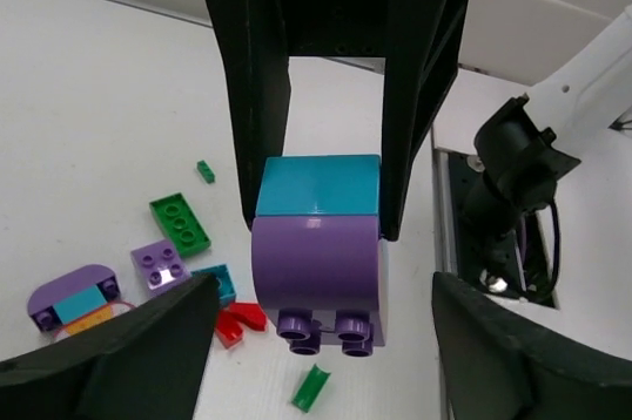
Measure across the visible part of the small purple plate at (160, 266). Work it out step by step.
Actual size ≈ 3.3 cm
Edges: (140, 275), (179, 256)
Size in pixels = √((179 − 140)² + (275 − 256)²) = 43 px
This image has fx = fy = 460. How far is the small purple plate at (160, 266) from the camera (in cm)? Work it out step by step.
Depth = focal length × actual size ÷ size in pixels = 460 × 3.3 ÷ 43 = 35.3 cm
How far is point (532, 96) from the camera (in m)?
0.41
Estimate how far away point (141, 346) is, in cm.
9.6
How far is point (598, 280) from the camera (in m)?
0.52
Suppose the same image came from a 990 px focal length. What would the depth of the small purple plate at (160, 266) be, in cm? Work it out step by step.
Depth = focal length × actual size ÷ size in pixels = 990 × 3.3 ÷ 43 = 76.0 cm
